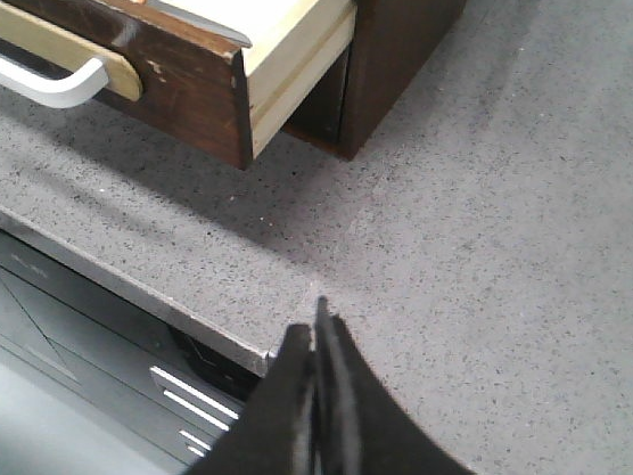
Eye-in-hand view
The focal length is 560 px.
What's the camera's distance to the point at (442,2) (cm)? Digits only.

47.5

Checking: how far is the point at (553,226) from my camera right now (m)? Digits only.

0.430

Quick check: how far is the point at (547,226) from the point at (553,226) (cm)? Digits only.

0.5

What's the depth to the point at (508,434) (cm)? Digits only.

34.0

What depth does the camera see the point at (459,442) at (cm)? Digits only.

33.6

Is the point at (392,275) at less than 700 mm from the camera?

Yep

